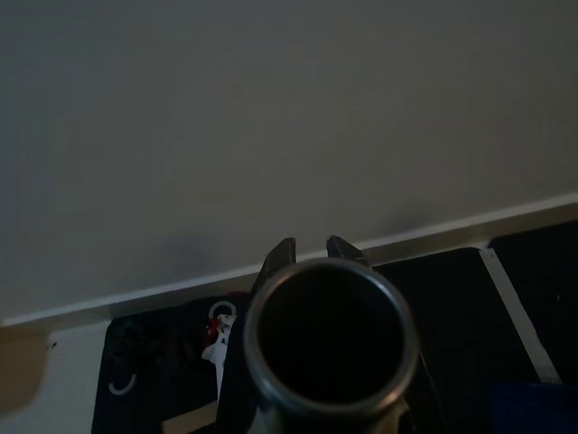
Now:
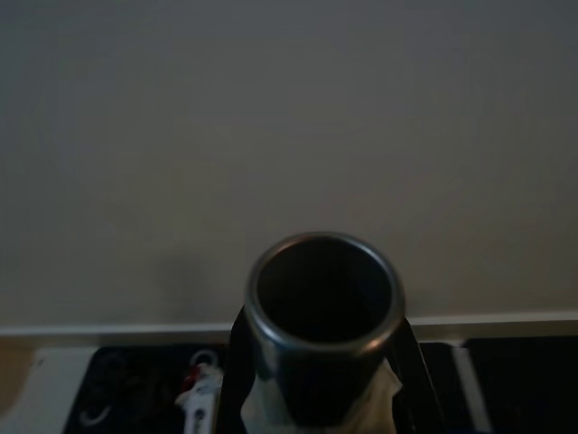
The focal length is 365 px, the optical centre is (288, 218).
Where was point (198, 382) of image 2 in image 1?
[221, 334]
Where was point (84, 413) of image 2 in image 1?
[111, 385]
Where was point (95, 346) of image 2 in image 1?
[108, 319]
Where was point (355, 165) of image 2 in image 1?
[347, 39]
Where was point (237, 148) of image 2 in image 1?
[200, 43]
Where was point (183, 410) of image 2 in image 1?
[212, 362]
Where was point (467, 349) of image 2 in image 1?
[493, 249]
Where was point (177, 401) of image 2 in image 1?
[204, 356]
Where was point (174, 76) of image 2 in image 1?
out of view
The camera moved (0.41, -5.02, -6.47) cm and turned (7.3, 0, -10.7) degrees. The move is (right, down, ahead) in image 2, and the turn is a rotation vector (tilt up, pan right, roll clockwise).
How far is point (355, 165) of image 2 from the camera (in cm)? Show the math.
Same point in image 1: (347, 39)
Lens distortion: small
Without the rotation = (347, 39) rotated by (-7.3, 0, 10.7) degrees = (371, 106)
Parallax in y = 106 - 165 = -59 px
Pixels from centre = 106 - 218 = -112 px
Depth = (focal length * move down - pixels from centre * move ahead) / parallax = (365 * (-5.02) - (-112) * (-6.47)) / (-59) = (-1832.3 - 724.64) / (-59) = -2556.94 / (-59) = 43.3 cm
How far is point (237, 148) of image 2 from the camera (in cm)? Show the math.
Same point in image 1: (200, 43)
Lens distortion: small
Without the rotation = (200, 43) rotated by (-7.3, 0, 10.7) degrees = (233, 85)
Parallax in y = 85 - 148 = -63 px
Pixels from centre = 85 - 218 = -133 px
Depth = (focal length * move down - pixels from centre * move ahead) / parallax = (365 * (-5.02) - (-133) * (-6.47)) / (-63) = (-1832.3 - 860.51) / (-63) = -2692.81 / (-63) = 42.7 cm
